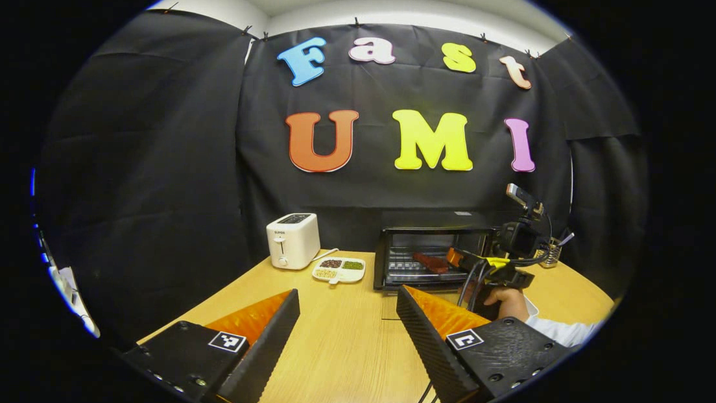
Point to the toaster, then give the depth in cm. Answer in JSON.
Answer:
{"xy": [292, 240], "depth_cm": 60.1}

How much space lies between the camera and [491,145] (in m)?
0.76

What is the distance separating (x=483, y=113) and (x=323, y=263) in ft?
3.21

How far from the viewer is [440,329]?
80 mm

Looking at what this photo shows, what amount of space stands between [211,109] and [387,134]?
771 millimetres

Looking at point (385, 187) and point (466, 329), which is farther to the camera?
point (385, 187)

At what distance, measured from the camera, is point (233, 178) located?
807 millimetres

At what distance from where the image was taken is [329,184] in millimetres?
858

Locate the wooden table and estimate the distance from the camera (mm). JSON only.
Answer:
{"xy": [338, 348], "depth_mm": 294}

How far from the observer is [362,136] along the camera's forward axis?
2.734ft

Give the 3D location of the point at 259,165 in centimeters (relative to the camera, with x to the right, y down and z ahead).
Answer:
(-44.2, -18.5, 85.0)

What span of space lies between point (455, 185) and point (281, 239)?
714 millimetres

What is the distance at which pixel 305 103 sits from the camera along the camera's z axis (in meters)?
0.83

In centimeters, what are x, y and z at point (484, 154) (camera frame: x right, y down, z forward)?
(56.2, -23.7, 77.3)

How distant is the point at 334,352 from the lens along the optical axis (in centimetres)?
28.2

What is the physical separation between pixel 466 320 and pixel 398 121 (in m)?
0.87

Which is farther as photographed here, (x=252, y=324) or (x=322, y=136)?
(x=322, y=136)

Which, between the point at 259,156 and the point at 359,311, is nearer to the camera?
the point at 359,311

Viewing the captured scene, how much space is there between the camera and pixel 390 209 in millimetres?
842
